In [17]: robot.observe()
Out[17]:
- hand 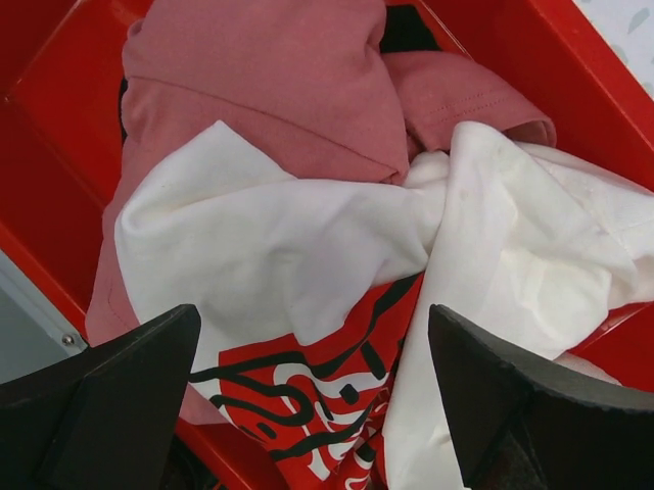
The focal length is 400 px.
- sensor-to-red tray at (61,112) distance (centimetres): 27.9
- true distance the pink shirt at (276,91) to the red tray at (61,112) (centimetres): 20.7
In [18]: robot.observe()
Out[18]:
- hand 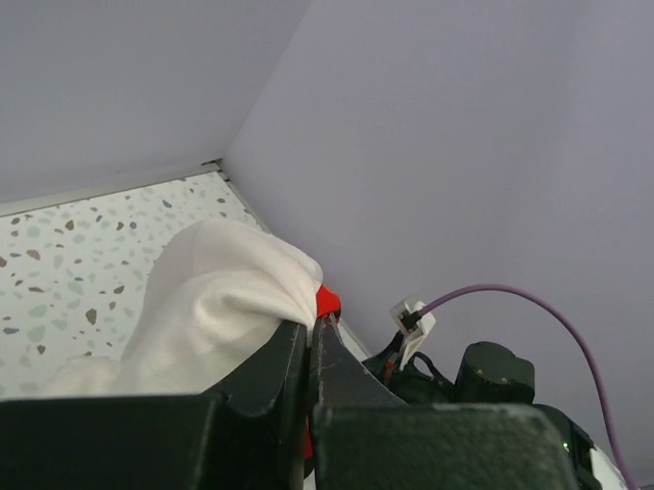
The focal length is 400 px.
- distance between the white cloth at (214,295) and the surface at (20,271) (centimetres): 57.7
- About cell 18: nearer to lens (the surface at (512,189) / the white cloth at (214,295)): white cloth at (214,295)
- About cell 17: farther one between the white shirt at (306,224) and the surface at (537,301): surface at (537,301)
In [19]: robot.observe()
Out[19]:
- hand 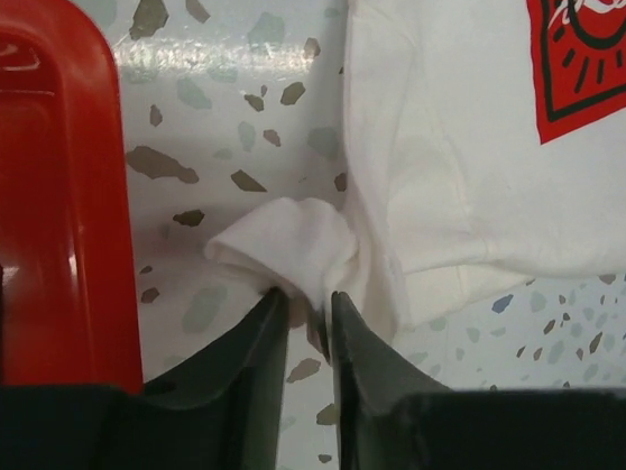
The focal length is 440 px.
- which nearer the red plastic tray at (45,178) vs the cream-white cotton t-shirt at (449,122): red plastic tray
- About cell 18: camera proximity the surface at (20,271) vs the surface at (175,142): surface at (20,271)
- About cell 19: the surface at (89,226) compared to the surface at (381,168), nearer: surface at (89,226)
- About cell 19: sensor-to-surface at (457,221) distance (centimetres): 24.6
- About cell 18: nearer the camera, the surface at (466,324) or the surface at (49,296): surface at (49,296)
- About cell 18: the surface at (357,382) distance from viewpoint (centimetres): 7.9
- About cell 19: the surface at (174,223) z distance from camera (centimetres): 19.9
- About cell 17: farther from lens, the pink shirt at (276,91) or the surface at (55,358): surface at (55,358)
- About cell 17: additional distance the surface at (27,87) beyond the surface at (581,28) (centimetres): 11.3
